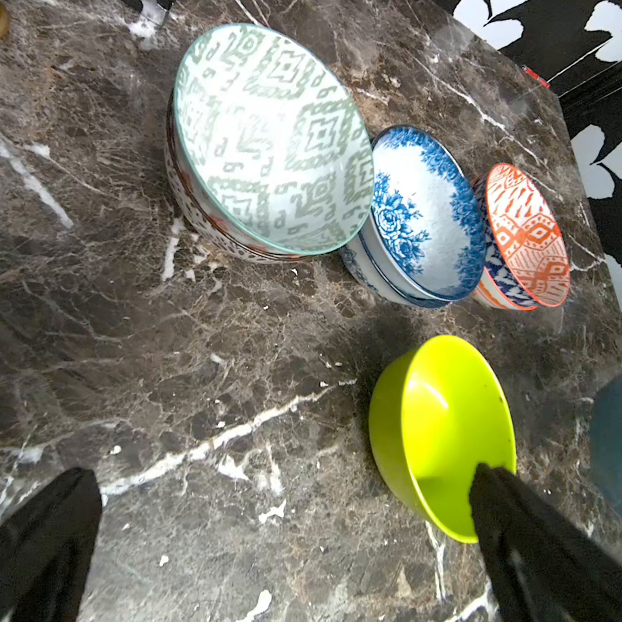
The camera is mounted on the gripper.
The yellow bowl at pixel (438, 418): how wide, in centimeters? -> 10.5 cm.
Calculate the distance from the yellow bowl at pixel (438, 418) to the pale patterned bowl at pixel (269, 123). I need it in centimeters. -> 22.9 cm.
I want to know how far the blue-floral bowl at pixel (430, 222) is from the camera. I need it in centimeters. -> 30.6 cm.
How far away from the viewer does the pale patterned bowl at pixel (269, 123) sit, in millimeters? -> 241 mm.
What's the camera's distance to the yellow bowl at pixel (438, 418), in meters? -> 0.286 m.
